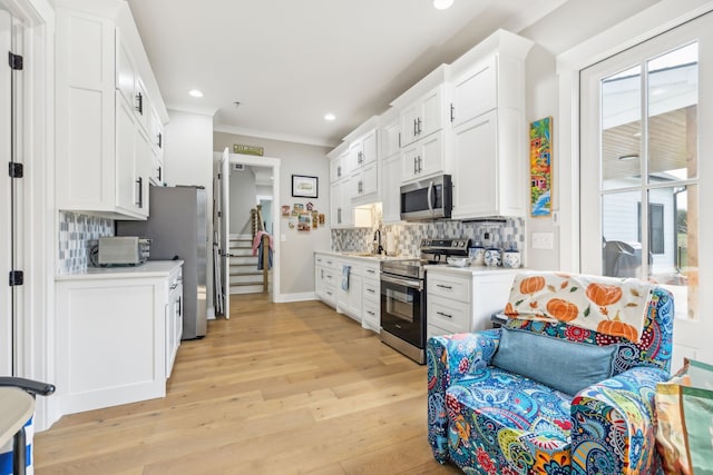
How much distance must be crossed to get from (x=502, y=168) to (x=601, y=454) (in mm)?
2014

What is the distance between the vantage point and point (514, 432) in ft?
3.97

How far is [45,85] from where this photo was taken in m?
1.93

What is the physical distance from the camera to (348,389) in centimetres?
238

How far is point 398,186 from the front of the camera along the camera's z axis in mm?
3768

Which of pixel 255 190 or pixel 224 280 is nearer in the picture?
pixel 224 280

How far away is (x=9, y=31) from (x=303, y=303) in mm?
4362

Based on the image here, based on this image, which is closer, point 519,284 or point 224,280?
point 519,284

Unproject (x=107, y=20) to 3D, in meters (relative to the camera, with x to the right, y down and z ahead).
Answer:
(-1.61, -1.41, 2.12)

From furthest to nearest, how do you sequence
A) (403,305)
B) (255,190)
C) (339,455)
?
(255,190) > (403,305) > (339,455)

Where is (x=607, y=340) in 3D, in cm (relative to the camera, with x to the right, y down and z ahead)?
(113, 47, 147)

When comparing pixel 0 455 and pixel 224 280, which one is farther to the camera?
pixel 224 280

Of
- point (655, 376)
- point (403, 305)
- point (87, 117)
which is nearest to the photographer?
point (655, 376)

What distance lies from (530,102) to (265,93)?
9.58 ft

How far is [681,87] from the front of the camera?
182cm

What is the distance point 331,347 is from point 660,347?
252cm

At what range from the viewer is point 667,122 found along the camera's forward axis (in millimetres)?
1883

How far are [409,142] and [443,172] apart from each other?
681 mm

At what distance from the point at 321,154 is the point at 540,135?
3980 millimetres

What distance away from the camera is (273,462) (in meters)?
1.63

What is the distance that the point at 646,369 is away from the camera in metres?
1.30

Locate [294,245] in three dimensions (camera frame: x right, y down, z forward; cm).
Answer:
(-106, 13, 562)

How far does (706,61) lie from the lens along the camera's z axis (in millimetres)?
1696
